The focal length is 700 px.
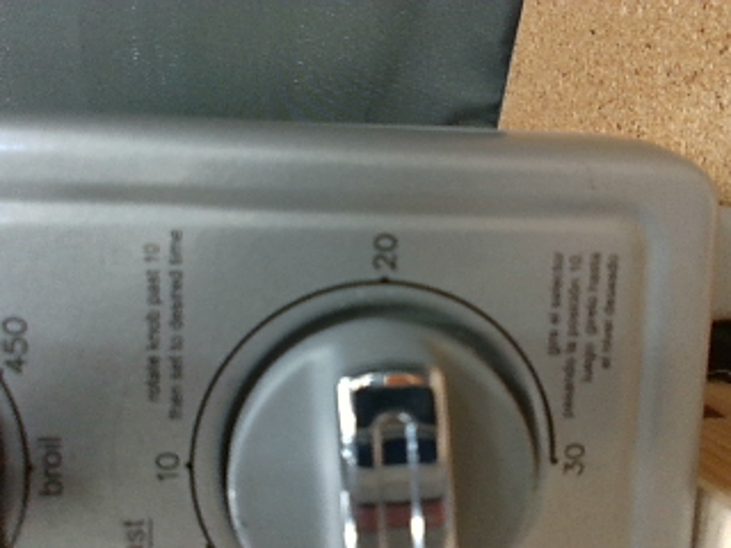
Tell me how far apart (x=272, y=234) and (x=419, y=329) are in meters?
0.020

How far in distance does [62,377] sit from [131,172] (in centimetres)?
2.4

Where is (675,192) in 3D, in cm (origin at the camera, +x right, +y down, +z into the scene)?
(3.6, -1.0, 8.4)

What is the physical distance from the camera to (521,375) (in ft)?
0.275

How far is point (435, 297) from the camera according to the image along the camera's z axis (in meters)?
0.081

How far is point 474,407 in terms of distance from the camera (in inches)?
3.10

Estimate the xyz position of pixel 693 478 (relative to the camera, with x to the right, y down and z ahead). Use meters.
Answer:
(0.041, 0.027, 0.092)

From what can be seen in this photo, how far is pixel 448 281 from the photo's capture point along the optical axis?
81 mm

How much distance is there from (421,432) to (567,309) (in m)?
0.025

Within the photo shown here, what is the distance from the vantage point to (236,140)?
0.253 feet

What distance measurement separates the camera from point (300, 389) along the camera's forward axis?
0.077 m

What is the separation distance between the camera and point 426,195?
7.9 centimetres

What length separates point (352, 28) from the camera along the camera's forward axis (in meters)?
0.332

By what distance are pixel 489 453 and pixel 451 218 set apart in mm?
27

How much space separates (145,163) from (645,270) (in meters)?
0.059

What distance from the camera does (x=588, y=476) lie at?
0.285 ft

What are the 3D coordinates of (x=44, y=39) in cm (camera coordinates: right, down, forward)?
(-15.3, -10.7, 32.3)

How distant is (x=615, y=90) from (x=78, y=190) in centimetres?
20.5
